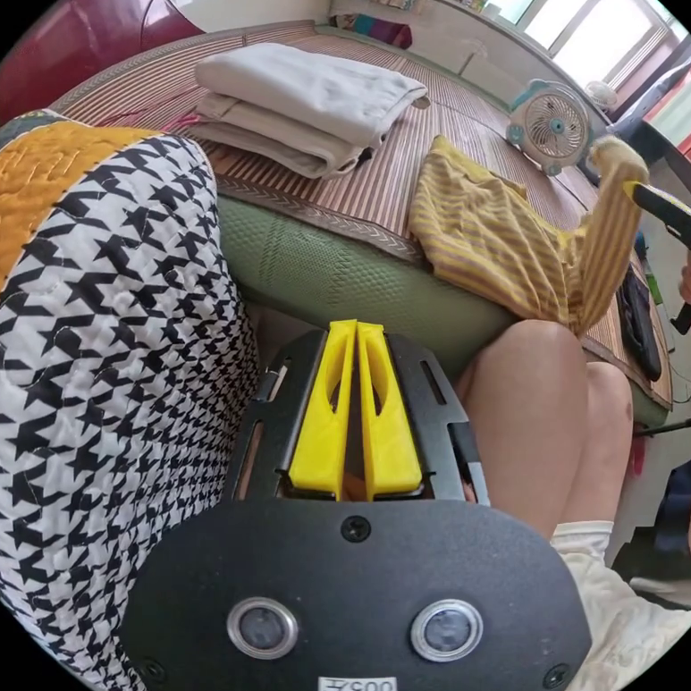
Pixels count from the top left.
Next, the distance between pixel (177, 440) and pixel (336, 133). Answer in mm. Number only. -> 401
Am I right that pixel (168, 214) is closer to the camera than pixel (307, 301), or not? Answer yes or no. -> Yes.
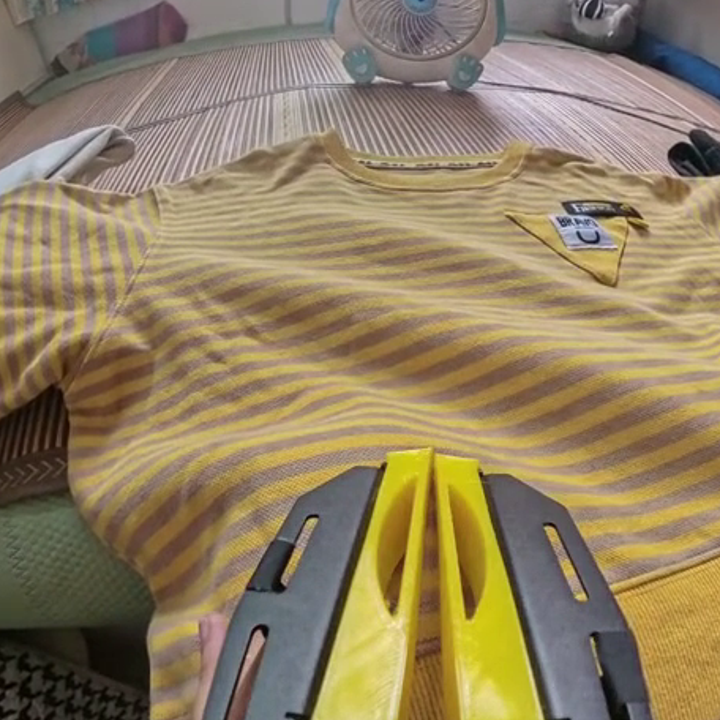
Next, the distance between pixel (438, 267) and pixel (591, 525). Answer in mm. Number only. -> 246
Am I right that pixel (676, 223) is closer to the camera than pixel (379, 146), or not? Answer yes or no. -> Yes.
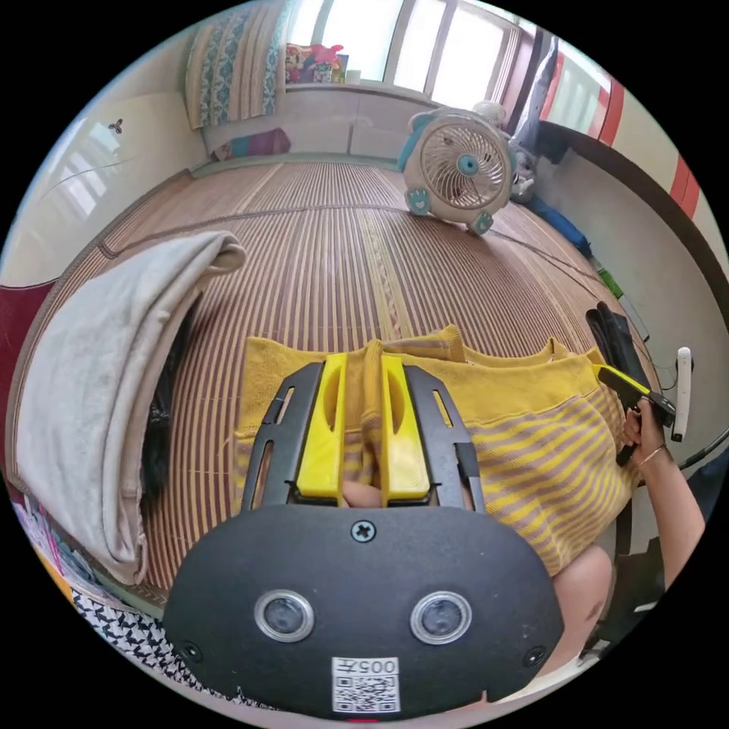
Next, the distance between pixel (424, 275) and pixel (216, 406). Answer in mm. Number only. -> 350
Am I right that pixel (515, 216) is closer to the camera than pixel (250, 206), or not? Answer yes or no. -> No.
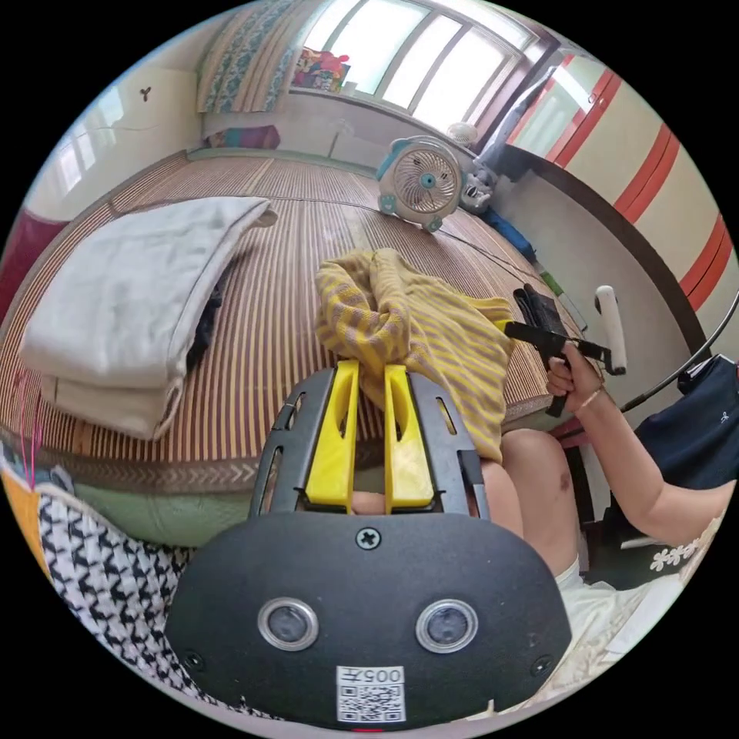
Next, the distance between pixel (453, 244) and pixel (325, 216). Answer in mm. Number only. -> 495
